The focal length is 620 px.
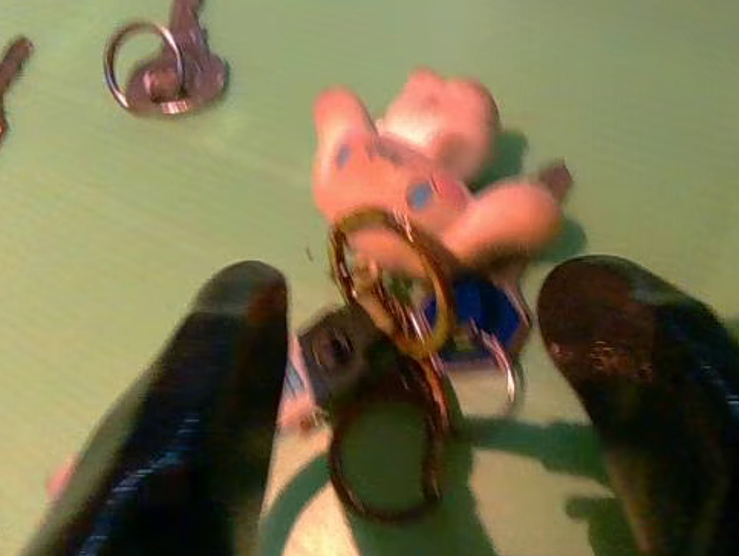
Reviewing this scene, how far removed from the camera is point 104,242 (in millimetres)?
146

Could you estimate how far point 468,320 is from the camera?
0.11 metres

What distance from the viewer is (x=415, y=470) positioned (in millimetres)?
110

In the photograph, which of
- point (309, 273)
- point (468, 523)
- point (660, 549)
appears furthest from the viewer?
point (309, 273)

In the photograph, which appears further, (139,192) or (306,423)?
(139,192)

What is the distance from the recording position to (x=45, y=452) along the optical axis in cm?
13.0

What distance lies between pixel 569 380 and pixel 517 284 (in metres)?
0.02

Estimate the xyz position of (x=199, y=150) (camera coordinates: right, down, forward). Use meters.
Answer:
(-0.041, -0.030, 0.148)

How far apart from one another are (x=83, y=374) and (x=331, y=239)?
6.5 centimetres

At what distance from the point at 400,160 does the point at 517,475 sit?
0.187 feet

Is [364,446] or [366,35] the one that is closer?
[364,446]

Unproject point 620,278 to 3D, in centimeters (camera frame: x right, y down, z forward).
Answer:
(3.5, 0.0, 8.6)

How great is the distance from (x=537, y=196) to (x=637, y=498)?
0.156ft

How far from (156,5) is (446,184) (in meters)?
0.12

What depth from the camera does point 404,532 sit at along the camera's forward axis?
0.11 metres

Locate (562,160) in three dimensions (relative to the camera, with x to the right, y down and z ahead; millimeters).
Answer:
(39, -24, 122)

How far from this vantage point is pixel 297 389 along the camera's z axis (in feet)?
0.37

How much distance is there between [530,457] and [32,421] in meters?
0.10

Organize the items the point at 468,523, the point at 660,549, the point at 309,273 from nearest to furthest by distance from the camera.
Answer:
1. the point at 660,549
2. the point at 468,523
3. the point at 309,273

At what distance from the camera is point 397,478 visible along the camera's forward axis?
0.11 meters

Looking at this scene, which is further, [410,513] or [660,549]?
[410,513]

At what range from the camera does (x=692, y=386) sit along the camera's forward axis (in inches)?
2.63

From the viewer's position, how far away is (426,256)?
10.2cm
